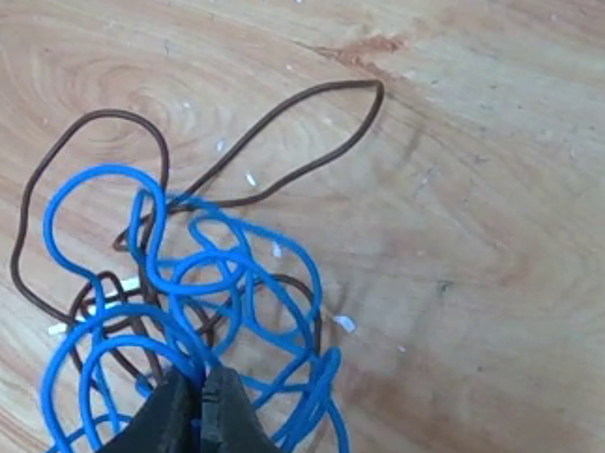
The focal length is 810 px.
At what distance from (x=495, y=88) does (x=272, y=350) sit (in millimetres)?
85

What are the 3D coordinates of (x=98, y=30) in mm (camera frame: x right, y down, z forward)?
(-63, -59, 246)

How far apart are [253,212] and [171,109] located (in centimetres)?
4.2

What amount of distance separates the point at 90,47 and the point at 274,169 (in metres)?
0.075

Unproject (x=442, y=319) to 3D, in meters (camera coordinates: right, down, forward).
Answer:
(0.033, 0.022, 0.193)

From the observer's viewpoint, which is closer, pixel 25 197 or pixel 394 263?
pixel 394 263

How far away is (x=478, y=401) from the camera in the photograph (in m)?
0.187

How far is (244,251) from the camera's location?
0.680 ft

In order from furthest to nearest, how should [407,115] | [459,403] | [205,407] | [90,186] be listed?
[90,186] > [407,115] > [459,403] > [205,407]

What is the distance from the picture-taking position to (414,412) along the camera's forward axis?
7.48 inches

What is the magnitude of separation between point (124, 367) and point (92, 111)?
79 millimetres

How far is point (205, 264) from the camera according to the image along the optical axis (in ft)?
0.696

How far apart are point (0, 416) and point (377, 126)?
0.134 meters

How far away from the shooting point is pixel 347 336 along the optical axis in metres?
0.200

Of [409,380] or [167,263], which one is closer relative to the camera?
[409,380]

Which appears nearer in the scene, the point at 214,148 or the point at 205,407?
the point at 205,407

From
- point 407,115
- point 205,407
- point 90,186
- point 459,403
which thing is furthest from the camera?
point 90,186

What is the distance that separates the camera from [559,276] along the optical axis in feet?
0.617

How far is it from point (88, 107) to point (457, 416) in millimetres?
138

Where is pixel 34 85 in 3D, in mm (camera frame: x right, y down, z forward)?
(-84, -44, 248)

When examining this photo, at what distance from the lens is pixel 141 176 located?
8.93 inches

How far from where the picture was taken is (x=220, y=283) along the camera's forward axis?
208mm

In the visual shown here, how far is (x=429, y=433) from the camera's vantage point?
0.188 meters
